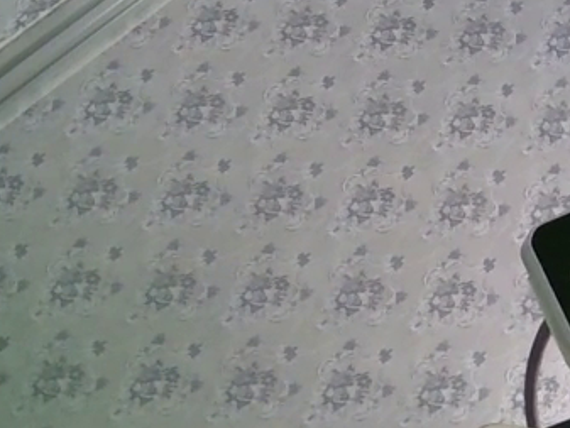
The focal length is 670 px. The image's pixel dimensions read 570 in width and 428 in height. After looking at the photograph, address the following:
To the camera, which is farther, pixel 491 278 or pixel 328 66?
pixel 328 66

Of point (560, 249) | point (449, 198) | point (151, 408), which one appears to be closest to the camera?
point (560, 249)

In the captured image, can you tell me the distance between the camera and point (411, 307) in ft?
1.989

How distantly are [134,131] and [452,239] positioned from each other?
0.317 meters

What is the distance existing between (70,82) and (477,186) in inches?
15.76

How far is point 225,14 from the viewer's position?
2.191ft

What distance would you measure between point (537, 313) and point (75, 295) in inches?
16.80

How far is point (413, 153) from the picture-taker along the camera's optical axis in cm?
63.8

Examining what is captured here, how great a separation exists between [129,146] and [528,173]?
1.246 ft

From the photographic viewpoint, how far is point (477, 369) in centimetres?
59.3

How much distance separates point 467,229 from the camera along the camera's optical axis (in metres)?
0.621

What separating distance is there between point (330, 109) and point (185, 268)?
0.672 ft

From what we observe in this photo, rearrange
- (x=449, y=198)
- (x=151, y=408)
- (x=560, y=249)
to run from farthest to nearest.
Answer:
1. (x=449, y=198)
2. (x=151, y=408)
3. (x=560, y=249)

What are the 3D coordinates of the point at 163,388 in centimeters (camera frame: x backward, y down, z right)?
(-59.0, 15.7, -11.0)

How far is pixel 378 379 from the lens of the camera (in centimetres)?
59.2

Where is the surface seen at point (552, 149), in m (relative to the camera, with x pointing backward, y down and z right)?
(-0.637, -0.061, 0.257)

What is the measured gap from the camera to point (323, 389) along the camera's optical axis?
0.590m

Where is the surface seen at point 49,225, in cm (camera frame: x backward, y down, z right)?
(-62.3, 1.2, -21.7)

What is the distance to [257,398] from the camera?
0.588 m

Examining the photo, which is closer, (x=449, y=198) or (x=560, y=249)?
(x=560, y=249)

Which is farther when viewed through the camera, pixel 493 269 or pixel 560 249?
pixel 493 269

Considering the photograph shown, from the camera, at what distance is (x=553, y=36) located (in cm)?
66.1

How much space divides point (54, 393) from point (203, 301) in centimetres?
15.6
